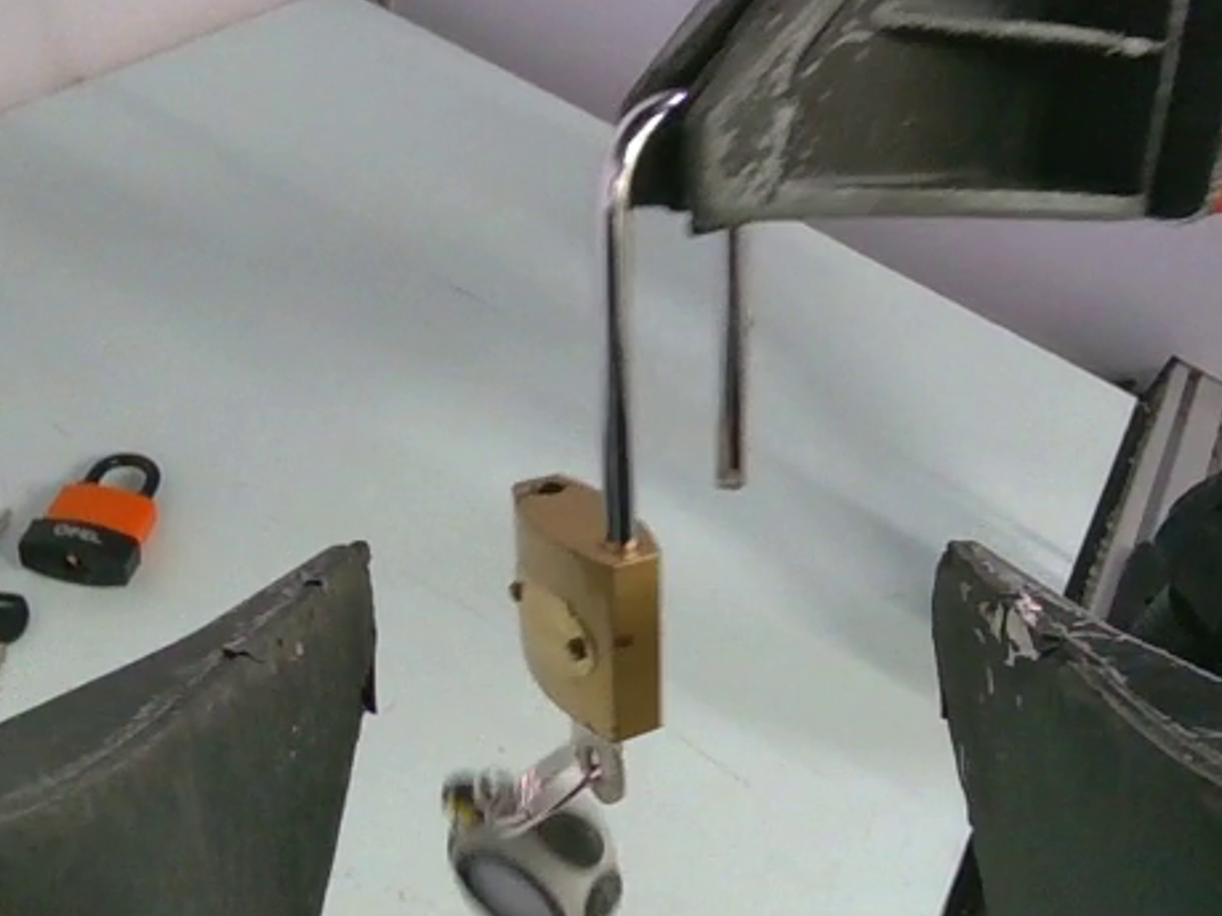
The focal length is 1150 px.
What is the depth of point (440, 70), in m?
0.879
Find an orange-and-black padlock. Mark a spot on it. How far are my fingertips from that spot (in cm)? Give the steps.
Where the fingertips would meet: pixel (651, 574), depth: about 14.9 cm
Orange-and-black padlock: pixel (86, 539), depth: about 48.7 cm
Forward = object depth - fingertip depth = 48.7 - 14.9 = 33.8 cm
Right of the fingertips: about -24.5 cm
Down from the fingertips: about 2.9 cm
Total distance = sqrt(forward^2 + right^2 + down^2) = sqrt(33.8^2 + (-24.5)^2 + 2.9^2) = 41.8 cm
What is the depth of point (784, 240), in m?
0.821
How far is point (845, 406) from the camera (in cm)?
70.8
